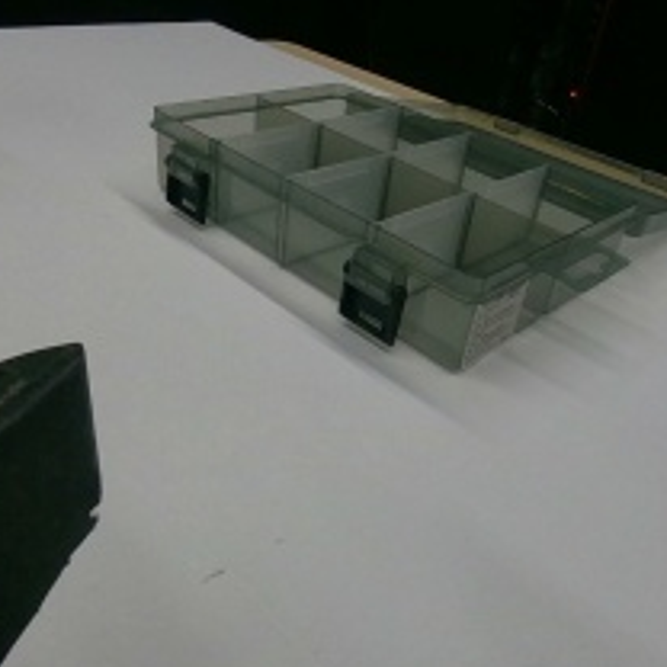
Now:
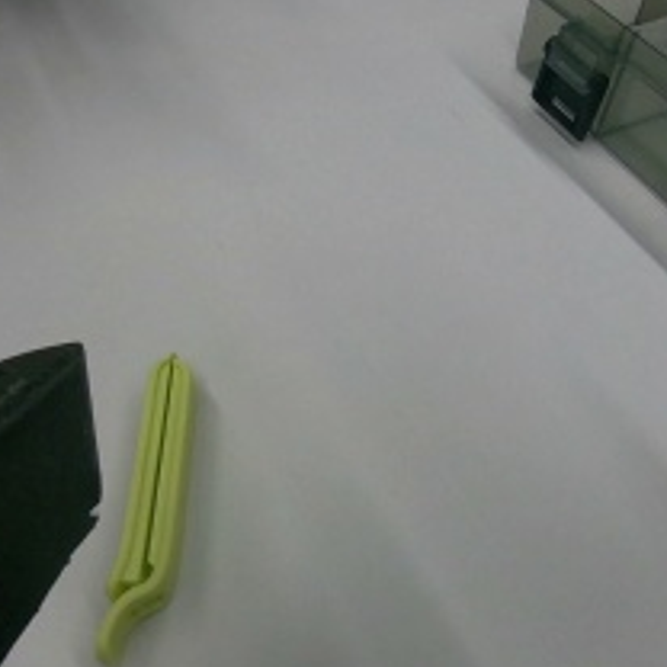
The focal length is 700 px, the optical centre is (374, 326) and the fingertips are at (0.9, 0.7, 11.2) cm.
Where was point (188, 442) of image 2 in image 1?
out of view
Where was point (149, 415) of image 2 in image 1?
out of view
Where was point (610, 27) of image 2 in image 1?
[202, 141]
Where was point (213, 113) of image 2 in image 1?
out of view
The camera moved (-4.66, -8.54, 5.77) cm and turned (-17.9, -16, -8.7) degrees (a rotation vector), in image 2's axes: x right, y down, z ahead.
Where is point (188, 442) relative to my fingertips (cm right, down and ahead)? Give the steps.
Same point in image 1: out of view, so can't triangulate
Estimated depth ≈ 16.1 cm
Right of the camera = (x - centre x) × depth / focal length = (188 - 374) × 16.1 / 700 = -4.3 cm
Down from the camera = (y - centre y) × depth / focal length = (442 - 326) × 16.1 / 700 = 2.7 cm
Offset = (right, down, depth) - fingertips = (-4.3, 2.7, 16.1) - (0.9, 0.7, 11.2) = (-5.2, 2.0, 4.9) cm
Would closing now pinch that exact spot? no
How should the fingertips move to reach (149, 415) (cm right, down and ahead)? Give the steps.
Same point in image 1: out of view, so can't triangulate
Estimated depth ≈ 15.6 cm
Right of the camera = (x - centre x) × depth / focal length = (149 - 374) × 15.6 / 700 = -5.0 cm
Down from the camera = (y - centre y) × depth / focal length = (415 - 326) × 15.6 / 700 = 2.0 cm
Offset = (right, down, depth) - fingertips = (-5.0, 2.0, 15.6) - (0.9, 0.7, 11.2) = (-5.9, 1.3, 4.4) cm
Would closing now pinch that exact spot? no
